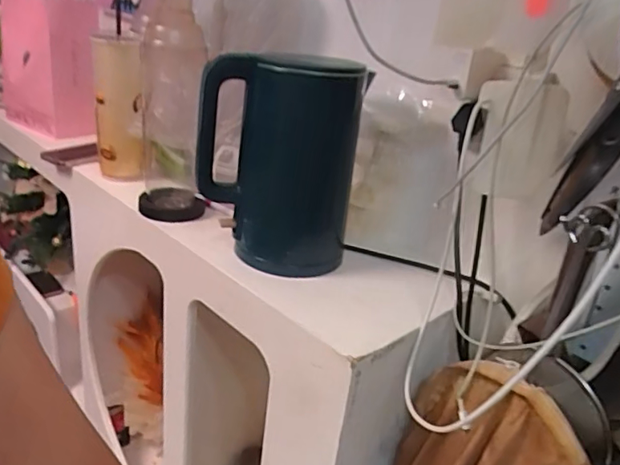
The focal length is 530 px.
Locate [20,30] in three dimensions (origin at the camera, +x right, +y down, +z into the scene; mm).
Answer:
(-621, -433, 1093)

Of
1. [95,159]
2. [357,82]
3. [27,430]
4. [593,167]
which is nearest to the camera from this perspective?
[27,430]

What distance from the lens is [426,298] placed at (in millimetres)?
593

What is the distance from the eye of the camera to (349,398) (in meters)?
0.52

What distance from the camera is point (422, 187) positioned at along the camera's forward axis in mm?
691

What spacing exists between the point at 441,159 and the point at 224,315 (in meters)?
0.33

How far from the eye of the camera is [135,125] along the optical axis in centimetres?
83.6

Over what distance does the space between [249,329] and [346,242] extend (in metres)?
0.19

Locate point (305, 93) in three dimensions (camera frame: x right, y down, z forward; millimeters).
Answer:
(-5, -152, 578)

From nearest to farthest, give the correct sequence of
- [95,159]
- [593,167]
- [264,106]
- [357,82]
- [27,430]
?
[27,430] → [593,167] → [357,82] → [264,106] → [95,159]

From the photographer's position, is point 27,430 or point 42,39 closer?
point 27,430

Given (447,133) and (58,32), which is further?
(58,32)

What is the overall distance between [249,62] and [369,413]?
390 mm

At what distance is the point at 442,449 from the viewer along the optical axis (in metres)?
0.57

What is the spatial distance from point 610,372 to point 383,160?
0.35 m

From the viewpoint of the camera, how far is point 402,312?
0.58 meters

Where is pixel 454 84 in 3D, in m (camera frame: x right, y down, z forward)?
(0.149, -0.154, 0.563)

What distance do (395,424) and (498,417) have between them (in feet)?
0.47

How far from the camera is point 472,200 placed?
0.59 m

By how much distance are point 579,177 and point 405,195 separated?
0.30 meters

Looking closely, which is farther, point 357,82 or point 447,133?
point 447,133

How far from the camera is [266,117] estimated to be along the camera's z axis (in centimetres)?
64.9

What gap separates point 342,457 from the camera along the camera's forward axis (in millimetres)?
553
